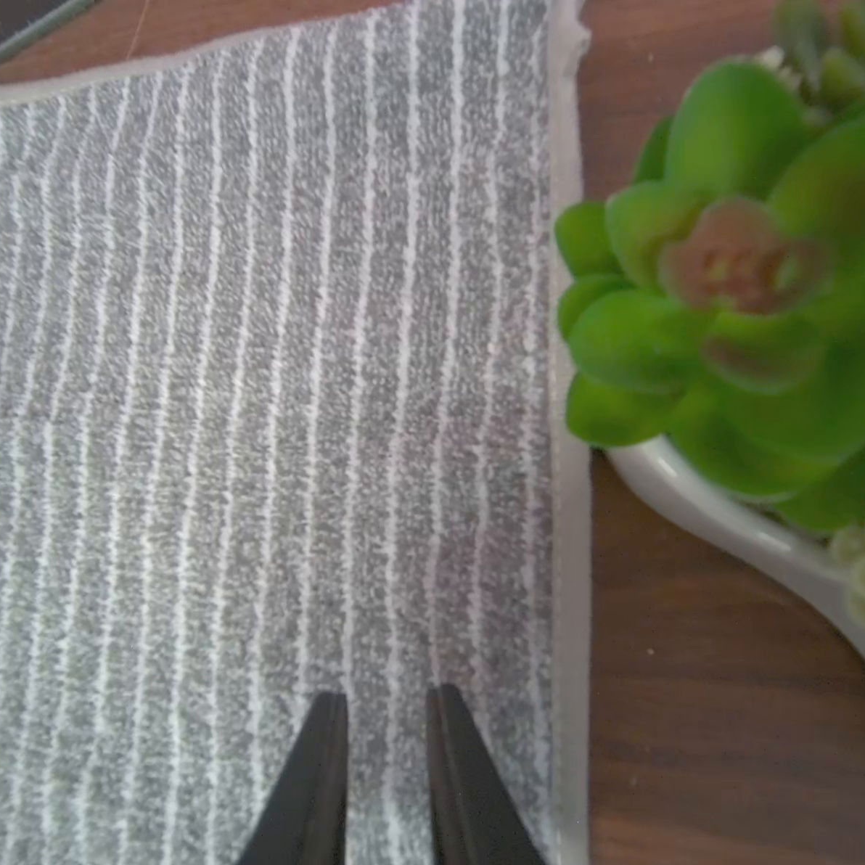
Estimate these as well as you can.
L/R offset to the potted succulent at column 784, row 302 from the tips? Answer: It's 5.2 centimetres right.
